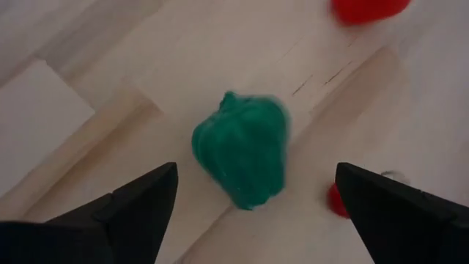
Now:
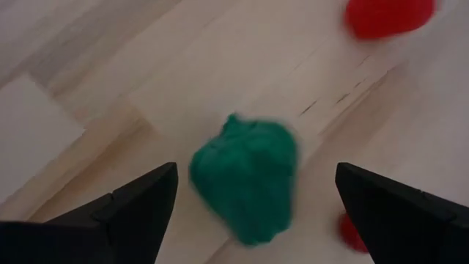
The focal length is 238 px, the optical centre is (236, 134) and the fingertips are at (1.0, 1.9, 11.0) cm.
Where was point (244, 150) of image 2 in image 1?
[239, 122]
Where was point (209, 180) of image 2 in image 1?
[209, 151]
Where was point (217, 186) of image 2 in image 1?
[216, 154]
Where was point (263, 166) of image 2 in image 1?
[257, 135]
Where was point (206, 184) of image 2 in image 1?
[206, 155]
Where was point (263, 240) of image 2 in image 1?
[258, 202]
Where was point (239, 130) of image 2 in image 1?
[235, 104]
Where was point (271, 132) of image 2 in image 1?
[264, 106]
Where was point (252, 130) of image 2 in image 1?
[247, 104]
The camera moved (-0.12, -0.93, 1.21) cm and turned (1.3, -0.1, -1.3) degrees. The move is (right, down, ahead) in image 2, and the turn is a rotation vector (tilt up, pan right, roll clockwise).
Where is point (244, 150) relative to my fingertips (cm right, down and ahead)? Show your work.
Match in image 1: (239, 122)
Lens distortion: small
Without the rotation = (239, 122) rotated by (-1.3, 0.1, 1.3) degrees = (240, 127)
Parallax in y = 127 - 150 = -23 px
Pixels from centre = 127 - 134 = -7 px
Depth = (focal length * move down - pixels from centre * move ahead) / parallax = (238 * (-0.93) - (-7) * 1.21) / (-23) = (-221.34 - (-8.47)) / (-23) = -212.87 / (-23) = 9.3 cm
Right of the camera = (x - centre x) * depth / focal length = (244 - 236) * 9.3 / 238 = 0.3 cm
Down from the camera = (y - centre y) * depth / focal length = (150 - 134) * 9.3 / 238 = 0.6 cm
Offset = (right, down, depth) - fingertips = (0.3, 0.6, 9.3) - (1.0, 1.9, 11.0) = (-0.7, -1.3, -1.7) cm
Is that point where the fingertips would close? maybe
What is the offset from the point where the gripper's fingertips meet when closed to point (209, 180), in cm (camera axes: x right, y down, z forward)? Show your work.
Match in image 1: (209, 151)
Lens distortion: small
Without the rotation = (209, 151) rotated by (-1.3, 0.1, 1.3) degrees = (209, 156)
Parallax in y = 156 - 180 = -24 px
Pixels from centre = 156 - 134 = 22 px
Depth = (focal length * move down - pixels from centre * move ahead) / parallax = (238 * (-0.93) - 22 * 1.21) / (-24) = (-221.34 - 26.62) / (-24) = -247.96 / (-24) = 10.3 cm
Right of the camera = (x - centre x) * depth / focal length = (209 - 236) * 10.3 / 238 = -1.2 cm
Down from the camera = (y - centre y) * depth / focal length = (180 - 134) * 10.3 / 238 = 2.0 cm
Offset = (right, down, depth) - fingertips = (-1.2, 2.0, 10.3) - (1.0, 1.9, 11.0) = (-2.2, 0.1, -0.7) cm
Is that point where the fingertips would close? maybe
